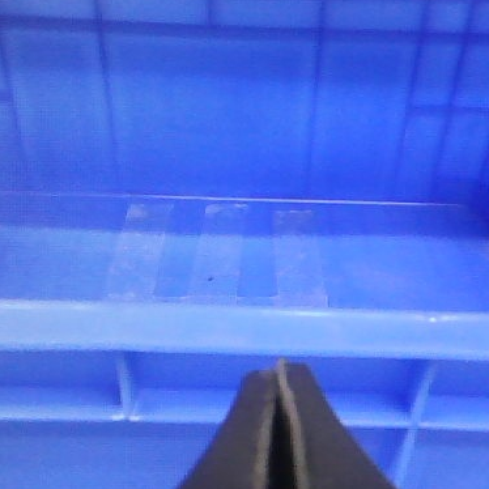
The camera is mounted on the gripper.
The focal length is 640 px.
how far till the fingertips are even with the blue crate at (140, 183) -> around 335 millimeters
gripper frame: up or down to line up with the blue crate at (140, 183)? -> down
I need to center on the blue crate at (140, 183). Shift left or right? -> left
